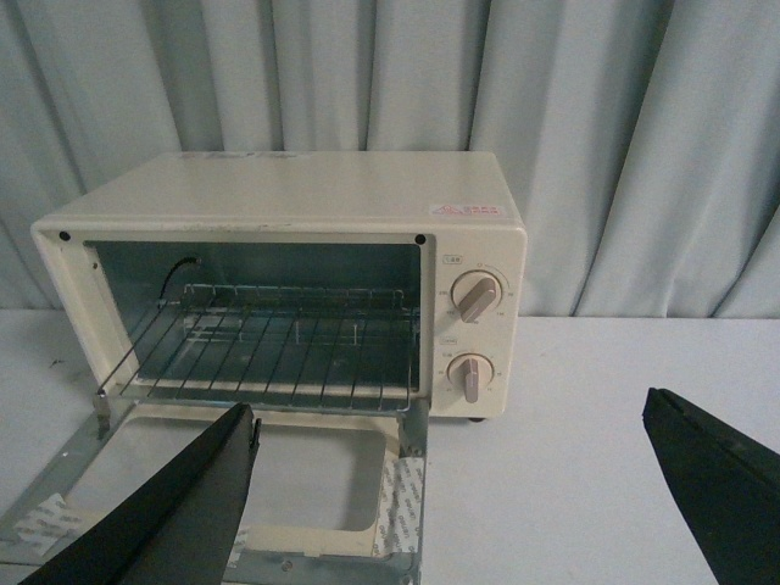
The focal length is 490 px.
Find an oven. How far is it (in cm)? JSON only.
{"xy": [334, 291], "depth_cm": 55.0}
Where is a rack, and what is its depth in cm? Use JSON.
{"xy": [334, 347], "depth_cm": 48.0}
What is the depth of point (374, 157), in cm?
47.9
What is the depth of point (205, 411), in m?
0.438
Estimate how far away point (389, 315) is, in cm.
51.8
